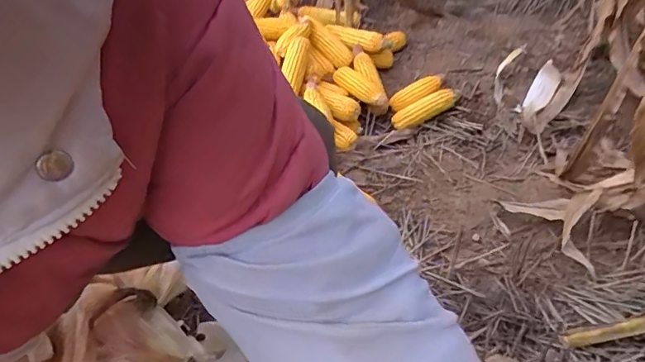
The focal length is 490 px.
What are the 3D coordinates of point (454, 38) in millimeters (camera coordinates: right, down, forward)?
(394, -426, 1475)

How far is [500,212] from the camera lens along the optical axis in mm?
960

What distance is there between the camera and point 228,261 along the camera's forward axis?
0.272 meters

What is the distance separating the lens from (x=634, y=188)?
0.775m

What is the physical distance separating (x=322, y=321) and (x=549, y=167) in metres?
0.869

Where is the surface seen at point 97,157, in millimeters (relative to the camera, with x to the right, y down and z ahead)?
(-85, -9, 186)

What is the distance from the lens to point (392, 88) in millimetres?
1281

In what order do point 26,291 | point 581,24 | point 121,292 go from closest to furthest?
1. point 26,291
2. point 121,292
3. point 581,24

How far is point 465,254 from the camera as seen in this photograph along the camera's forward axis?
35.04 inches

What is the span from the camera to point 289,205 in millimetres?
276

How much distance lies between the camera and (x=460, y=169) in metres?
1.052

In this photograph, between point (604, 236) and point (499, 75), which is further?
point (499, 75)

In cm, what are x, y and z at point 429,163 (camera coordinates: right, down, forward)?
(23.7, -3.9, 109.4)

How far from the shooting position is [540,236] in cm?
92.2

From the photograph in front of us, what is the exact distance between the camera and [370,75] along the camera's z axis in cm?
119.7

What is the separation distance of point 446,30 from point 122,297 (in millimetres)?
1192

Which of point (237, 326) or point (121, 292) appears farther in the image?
point (121, 292)

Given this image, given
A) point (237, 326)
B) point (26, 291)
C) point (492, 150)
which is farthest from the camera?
point (492, 150)

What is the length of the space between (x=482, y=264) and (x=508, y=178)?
0.244 metres

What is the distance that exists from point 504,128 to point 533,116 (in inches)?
2.60

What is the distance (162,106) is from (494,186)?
922mm

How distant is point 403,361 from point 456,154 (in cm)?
84.0

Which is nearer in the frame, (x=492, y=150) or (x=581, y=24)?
(x=492, y=150)
